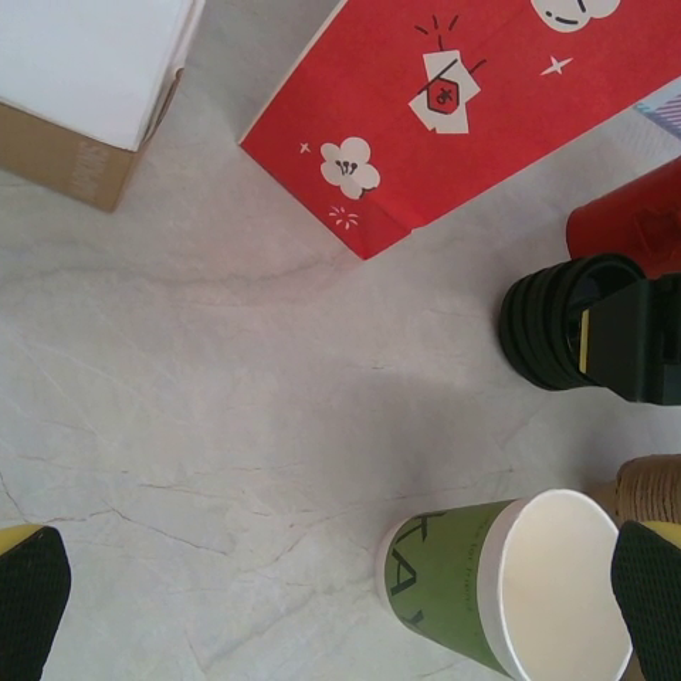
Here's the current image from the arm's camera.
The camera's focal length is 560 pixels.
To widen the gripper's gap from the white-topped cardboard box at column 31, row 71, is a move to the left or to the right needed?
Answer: right
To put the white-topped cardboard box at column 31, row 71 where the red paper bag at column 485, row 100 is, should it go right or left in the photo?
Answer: right
